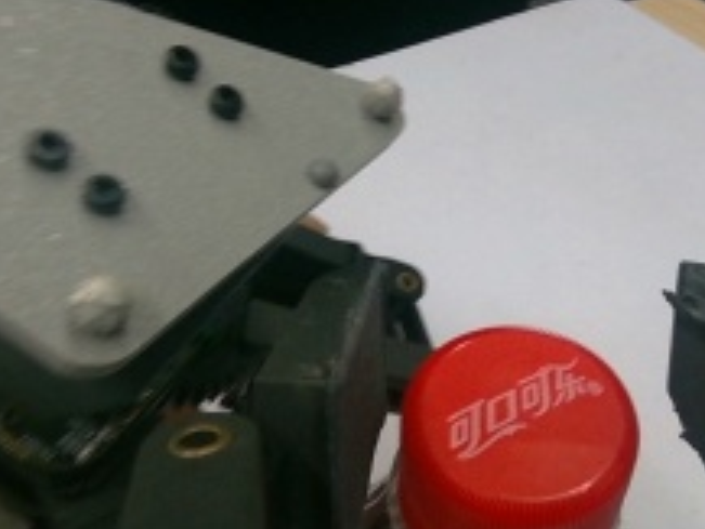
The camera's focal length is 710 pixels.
What's the depth to the surface at (37, 150)? -> about 75 mm
Roughly how far is the surface at (417, 82) from the red cap at (518, 439) in the actual scene? -> about 442 mm
what depth is the surface at (648, 144) at -> about 430 mm
